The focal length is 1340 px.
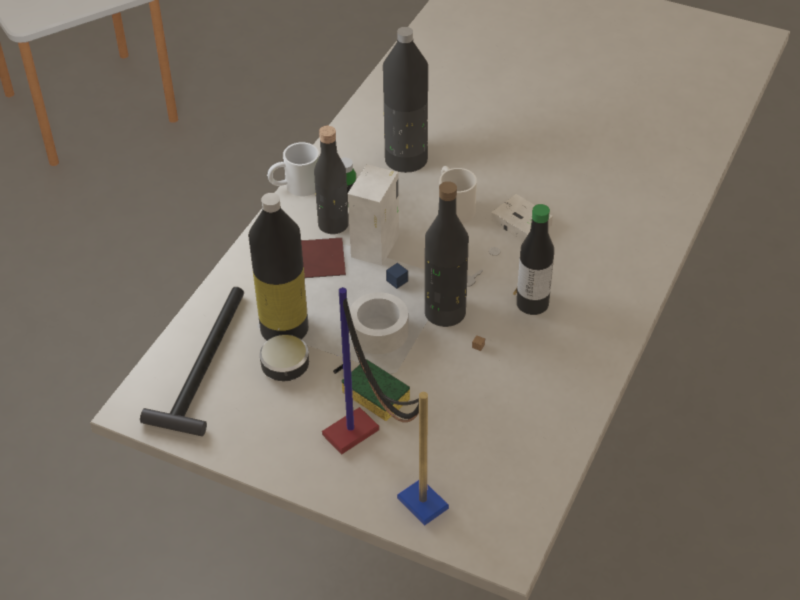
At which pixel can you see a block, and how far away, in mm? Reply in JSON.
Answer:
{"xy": [397, 275], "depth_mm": 2457}

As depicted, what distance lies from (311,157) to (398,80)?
0.251 m

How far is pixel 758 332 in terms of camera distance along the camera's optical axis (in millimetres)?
3414

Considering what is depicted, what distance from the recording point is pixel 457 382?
7.603 feet

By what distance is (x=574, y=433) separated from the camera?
7.343 ft

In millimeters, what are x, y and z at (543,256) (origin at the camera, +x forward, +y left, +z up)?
(2323, -249, 76)

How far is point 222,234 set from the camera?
368.3cm

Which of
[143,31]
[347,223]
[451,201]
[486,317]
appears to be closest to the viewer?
[451,201]

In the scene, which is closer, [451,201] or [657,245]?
[451,201]

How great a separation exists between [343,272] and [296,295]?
21.4cm

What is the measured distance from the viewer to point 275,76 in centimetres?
417.6

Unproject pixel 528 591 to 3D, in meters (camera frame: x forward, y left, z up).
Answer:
(2.032, -0.195, -0.443)

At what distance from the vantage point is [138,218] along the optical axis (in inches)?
146.91

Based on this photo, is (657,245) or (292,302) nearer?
(292,302)

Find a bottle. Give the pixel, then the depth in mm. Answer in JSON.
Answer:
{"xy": [405, 105], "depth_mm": 2577}

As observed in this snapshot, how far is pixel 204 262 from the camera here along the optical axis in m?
3.608

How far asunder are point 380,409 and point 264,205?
1.287ft

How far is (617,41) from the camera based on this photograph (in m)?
3.003

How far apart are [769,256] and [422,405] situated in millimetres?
1932
